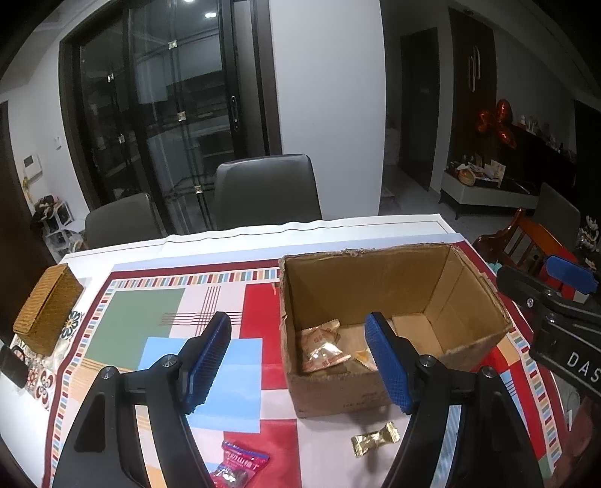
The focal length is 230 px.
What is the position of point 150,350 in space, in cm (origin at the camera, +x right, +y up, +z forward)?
(-26.3, -16.9, 32.7)

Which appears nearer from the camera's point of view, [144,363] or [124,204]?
[144,363]

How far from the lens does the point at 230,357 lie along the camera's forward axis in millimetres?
323

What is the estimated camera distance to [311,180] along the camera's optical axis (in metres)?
0.820

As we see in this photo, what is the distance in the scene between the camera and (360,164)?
1.260 metres

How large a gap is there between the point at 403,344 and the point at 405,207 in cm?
240.0

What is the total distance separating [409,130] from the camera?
261.9cm

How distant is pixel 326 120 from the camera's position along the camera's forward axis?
3.584ft

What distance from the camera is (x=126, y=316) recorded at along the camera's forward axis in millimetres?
386

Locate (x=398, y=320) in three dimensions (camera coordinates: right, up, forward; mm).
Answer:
(163, -105, 339)

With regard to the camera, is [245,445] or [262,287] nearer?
[245,445]

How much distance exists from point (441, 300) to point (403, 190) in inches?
101.54

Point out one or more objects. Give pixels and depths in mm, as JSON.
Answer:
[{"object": "gold biscuit packet", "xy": [323, 347], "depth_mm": 297}]

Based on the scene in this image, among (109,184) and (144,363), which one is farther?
(109,184)

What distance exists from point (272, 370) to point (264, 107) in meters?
1.211

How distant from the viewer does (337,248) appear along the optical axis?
1.708 feet

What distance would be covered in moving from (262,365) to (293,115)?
1179mm

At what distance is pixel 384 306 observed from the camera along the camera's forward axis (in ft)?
1.068
